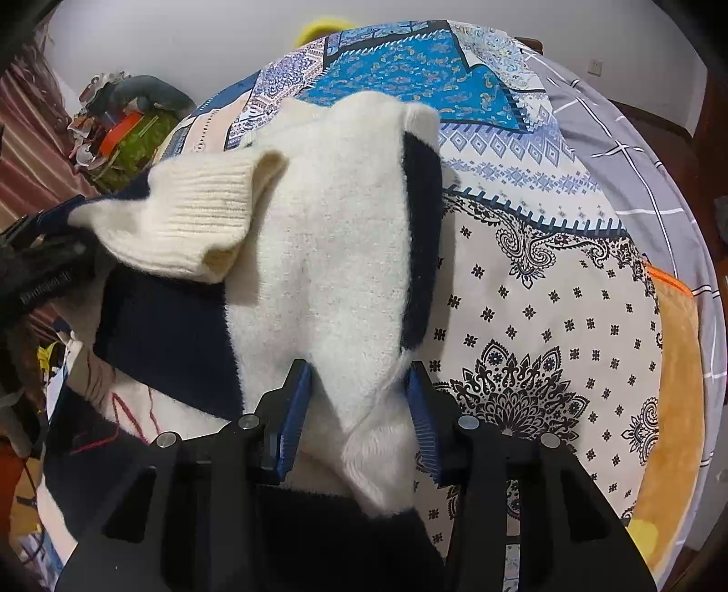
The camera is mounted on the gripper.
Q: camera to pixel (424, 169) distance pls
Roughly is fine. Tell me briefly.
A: Pixel (424, 169) sits about 4 in away.
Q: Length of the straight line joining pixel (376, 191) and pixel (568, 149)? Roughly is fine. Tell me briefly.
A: Somewhere around 8 in.
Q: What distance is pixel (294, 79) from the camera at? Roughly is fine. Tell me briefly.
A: 15 in, roughly.
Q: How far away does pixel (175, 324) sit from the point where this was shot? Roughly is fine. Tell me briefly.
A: Roughly 4 in from the viewpoint.
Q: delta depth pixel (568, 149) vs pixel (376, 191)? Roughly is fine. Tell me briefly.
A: My estimate is 2 in.
